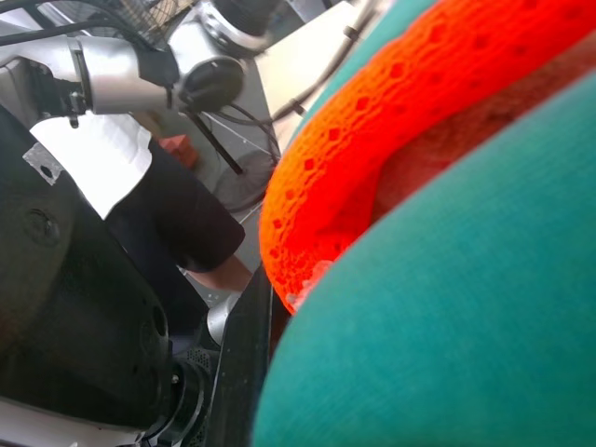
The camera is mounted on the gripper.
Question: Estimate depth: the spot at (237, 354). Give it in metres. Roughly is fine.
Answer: Approx. 0.07 metres

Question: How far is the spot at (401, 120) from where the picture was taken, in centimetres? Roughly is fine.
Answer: Approx. 6 centimetres

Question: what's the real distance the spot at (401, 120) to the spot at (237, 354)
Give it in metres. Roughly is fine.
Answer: Approx. 0.05 metres

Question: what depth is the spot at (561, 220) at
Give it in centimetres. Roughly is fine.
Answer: Approx. 5 centimetres

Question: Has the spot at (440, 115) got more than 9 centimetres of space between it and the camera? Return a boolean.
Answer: False

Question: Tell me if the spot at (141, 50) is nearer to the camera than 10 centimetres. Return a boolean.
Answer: False

